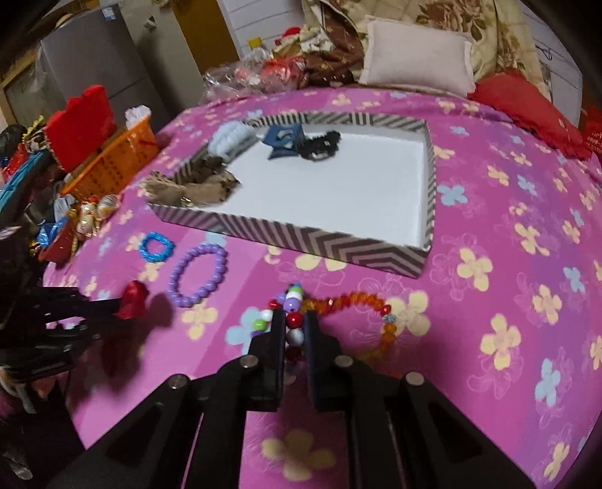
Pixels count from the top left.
the spot at pixel (x=441, y=124) camera range: 0.28 metres
3D distance between the spot at pixel (x=111, y=373) and the spot at pixel (x=360, y=154): 0.39 metres
nearer the camera, the spot at pixel (x=111, y=373) or the spot at pixel (x=292, y=438): The spot at pixel (x=292, y=438)
the spot at pixel (x=360, y=154) z-depth: 0.26 metres
straight-line distance the spot at pixel (x=467, y=130) to the spot at pixel (x=278, y=124): 0.33 metres
depth of the spot at pixel (x=467, y=130): 0.26 metres
the spot at pixel (x=278, y=124) camera distance: 0.31 metres
the spot at pixel (x=207, y=79) observed depth: 0.64 metres
